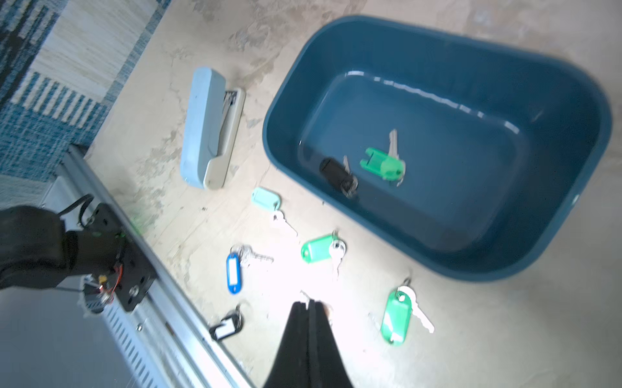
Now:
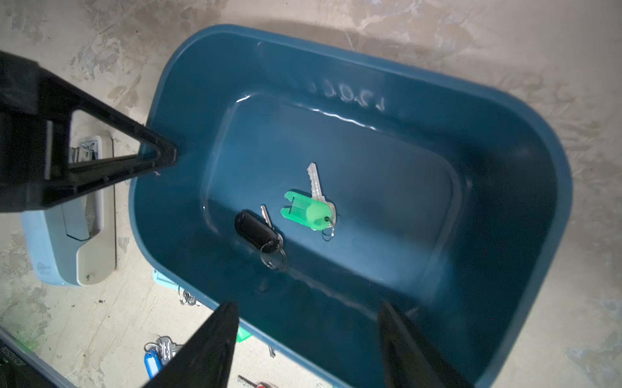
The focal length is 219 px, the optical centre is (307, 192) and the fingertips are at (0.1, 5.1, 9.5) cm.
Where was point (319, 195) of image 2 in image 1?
[394, 153]
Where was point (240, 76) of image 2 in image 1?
[350, 58]
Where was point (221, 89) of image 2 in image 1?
[333, 66]
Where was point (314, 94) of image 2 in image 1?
[404, 74]
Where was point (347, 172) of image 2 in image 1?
[422, 141]
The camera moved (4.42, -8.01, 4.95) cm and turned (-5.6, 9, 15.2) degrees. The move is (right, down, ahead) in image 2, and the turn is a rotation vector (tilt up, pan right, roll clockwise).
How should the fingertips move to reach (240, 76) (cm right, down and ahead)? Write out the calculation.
Match in image 1: (350, 58)
Lens distortion: small, but non-square pixels can throw off triangulation
Depth by eye ≈ 19.3 cm
Right of the camera ≈ -5.8 cm
Down from the camera ≈ -9.6 cm
From the fingertips = (right, down, depth) − fingertips = (-5.8, -9.6, 19.3) − (0.1, 5.1, 9.5) = (-5.9, -14.7, 9.8) cm
Would closing now pinch that exact spot? no
